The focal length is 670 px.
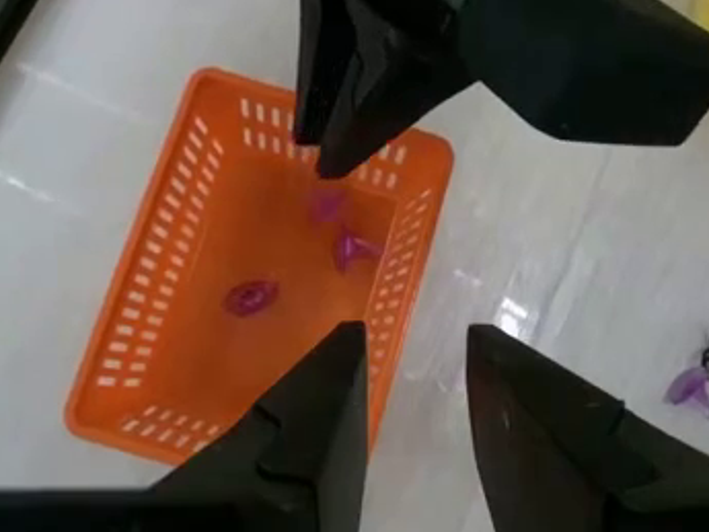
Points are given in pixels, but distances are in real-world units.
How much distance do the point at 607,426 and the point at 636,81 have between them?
9.0 centimetres

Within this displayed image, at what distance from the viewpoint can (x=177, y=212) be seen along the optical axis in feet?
0.944

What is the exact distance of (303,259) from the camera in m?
0.316

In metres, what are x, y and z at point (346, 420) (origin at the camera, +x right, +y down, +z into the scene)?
(-0.001, 0.017, 0.075)

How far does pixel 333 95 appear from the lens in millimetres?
229

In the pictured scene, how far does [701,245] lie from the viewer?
328 millimetres

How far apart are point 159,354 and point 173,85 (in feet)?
0.437

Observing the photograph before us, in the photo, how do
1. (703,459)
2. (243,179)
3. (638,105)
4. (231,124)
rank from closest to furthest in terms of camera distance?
(703,459) → (638,105) → (231,124) → (243,179)

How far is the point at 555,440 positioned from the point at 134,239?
0.218 m

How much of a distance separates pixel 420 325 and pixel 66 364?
16.5 centimetres

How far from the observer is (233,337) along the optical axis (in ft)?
1.015

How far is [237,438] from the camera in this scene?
2.70 inches

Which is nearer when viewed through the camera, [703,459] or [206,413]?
[703,459]

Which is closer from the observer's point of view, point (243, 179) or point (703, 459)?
point (703, 459)

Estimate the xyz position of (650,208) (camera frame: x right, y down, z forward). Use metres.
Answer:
(0.148, -0.029, 0.330)

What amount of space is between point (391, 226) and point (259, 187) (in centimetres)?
6.6

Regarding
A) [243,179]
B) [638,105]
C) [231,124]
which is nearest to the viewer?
[638,105]

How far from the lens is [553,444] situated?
7.2cm

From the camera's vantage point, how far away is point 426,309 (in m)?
0.318

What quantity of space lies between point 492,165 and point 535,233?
0.131 feet

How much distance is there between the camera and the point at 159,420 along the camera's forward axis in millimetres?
283

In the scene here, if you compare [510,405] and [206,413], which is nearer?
[510,405]

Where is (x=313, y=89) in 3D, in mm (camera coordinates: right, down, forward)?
(-14, -61, 226)
